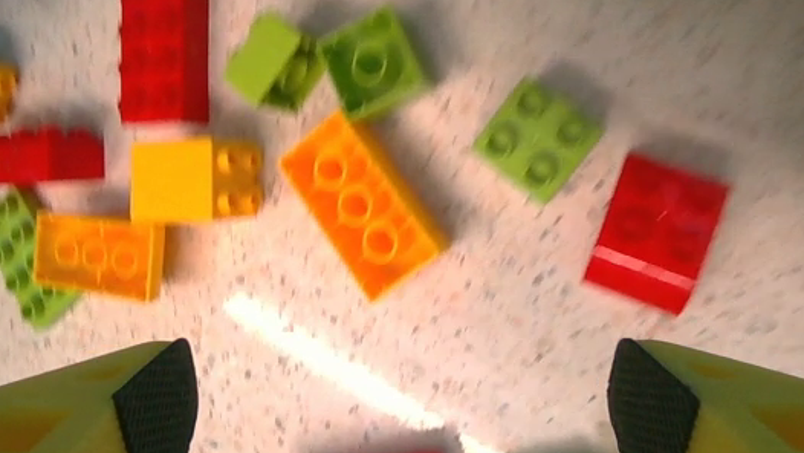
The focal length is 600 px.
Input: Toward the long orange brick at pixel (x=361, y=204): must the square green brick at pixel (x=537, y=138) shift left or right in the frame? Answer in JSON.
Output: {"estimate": "left"}
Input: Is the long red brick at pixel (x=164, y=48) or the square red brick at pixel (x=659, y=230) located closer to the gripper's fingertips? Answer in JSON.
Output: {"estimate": "square red brick"}
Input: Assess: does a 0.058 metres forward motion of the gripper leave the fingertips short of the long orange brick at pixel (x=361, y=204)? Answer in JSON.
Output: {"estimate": true}
